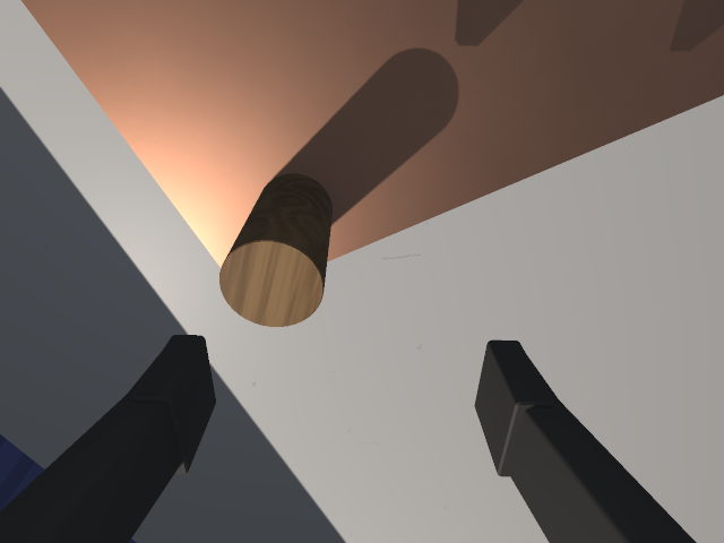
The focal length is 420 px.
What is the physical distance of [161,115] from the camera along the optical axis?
19.1 centimetres

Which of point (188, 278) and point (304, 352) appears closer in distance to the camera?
point (188, 278)

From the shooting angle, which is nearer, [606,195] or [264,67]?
[264,67]

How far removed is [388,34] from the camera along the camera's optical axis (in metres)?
0.176

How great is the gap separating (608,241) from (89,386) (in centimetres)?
33.2

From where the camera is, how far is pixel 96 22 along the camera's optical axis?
0.565 feet

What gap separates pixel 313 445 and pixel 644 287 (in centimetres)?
24.4

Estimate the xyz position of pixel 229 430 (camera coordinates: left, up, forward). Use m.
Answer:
(0.096, -0.115, 0.303)

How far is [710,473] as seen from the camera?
339 mm

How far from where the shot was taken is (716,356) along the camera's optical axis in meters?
0.273

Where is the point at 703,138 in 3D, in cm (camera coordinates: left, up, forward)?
(-16.3, 6.4, 20.1)

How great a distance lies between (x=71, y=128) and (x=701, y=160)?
30.2 centimetres

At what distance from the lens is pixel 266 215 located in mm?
162

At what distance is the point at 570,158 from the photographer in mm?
204

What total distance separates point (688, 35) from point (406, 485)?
33.6 cm

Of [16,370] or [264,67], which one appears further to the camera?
[16,370]

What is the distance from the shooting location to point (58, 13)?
17.0 cm
